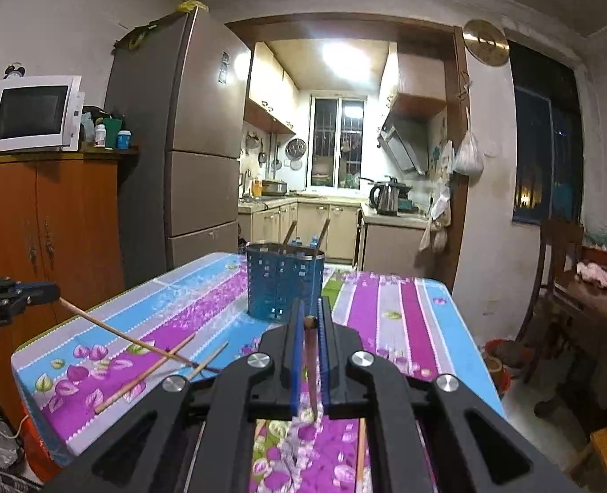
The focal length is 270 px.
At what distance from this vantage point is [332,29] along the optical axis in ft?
4.592

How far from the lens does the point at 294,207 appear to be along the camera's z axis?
318.1cm

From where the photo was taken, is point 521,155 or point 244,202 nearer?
point 521,155

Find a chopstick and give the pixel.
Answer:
(310, 369)

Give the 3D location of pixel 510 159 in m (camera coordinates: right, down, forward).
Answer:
(1.265, -0.529, 1.249)

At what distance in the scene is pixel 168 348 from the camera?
0.395m

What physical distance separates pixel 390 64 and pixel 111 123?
2.134 meters

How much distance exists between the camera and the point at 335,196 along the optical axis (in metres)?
3.554

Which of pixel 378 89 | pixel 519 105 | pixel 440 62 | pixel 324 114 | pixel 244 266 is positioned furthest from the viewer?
pixel 324 114

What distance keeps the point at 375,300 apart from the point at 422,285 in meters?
0.203

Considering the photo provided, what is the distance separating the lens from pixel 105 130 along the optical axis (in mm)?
787

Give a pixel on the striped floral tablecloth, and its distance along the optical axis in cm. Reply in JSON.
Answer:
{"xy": [398, 307], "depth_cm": 59.5}

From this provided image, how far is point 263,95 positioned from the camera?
2.213m

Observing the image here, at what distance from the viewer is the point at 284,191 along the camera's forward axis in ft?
11.251

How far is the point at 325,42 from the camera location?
2014 mm

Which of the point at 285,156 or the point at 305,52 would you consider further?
the point at 285,156

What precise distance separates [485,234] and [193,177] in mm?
1614

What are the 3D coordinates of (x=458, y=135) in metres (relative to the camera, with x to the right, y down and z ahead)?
(0.930, -0.668, 1.354)

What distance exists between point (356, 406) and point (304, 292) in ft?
1.364
